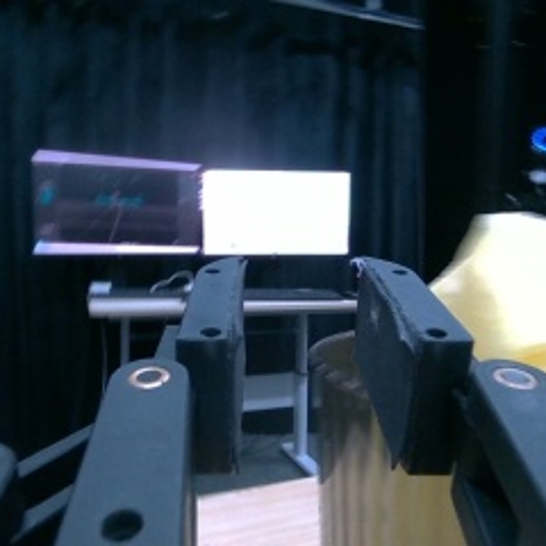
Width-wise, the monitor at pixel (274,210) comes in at 0.32 meters.
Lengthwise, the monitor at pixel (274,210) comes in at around 0.58 meters.
